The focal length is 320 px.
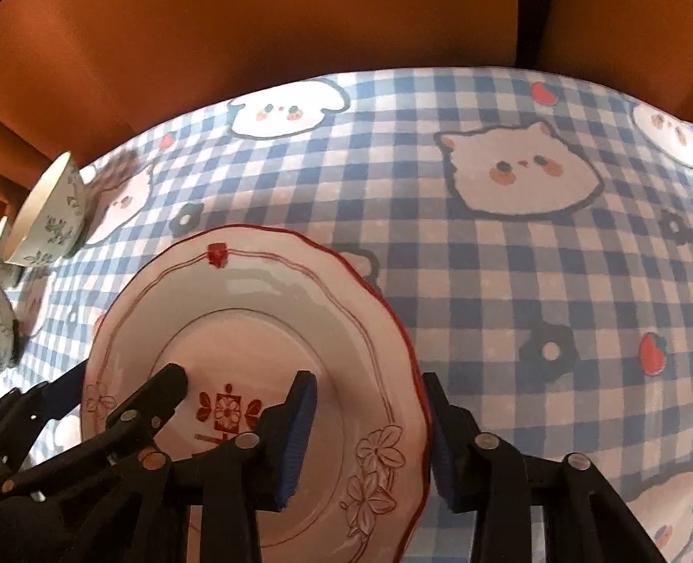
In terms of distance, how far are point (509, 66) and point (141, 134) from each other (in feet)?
1.238

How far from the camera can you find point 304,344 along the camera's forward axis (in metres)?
0.126

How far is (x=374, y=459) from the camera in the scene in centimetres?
8.8

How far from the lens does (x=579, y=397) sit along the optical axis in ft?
0.338

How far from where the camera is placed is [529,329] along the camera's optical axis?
12.2cm

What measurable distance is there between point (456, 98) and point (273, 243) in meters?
0.170

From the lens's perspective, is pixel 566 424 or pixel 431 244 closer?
pixel 566 424

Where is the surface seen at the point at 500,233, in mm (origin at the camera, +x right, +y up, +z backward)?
(77, 25, -144)

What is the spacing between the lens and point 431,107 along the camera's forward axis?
194mm

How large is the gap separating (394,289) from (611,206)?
14.5 cm

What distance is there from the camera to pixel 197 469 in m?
0.064

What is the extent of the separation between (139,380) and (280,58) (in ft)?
0.848

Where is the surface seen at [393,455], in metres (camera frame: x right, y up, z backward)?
(0.014, -0.053, -0.085)

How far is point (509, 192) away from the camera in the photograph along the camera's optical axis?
15.3 centimetres

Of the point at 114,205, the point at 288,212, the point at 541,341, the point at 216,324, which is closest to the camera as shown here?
the point at 541,341

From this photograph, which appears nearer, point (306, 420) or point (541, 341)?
point (306, 420)

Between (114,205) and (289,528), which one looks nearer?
(289,528)

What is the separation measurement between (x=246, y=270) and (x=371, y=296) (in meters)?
0.058

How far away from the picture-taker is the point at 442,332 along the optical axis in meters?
0.131

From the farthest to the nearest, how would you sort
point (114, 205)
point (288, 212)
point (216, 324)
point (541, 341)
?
point (114, 205)
point (288, 212)
point (216, 324)
point (541, 341)

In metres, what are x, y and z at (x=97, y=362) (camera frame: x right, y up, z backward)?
(-0.136, -0.041, -0.127)

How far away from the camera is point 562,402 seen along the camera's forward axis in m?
0.104

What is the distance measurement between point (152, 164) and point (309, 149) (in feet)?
0.577
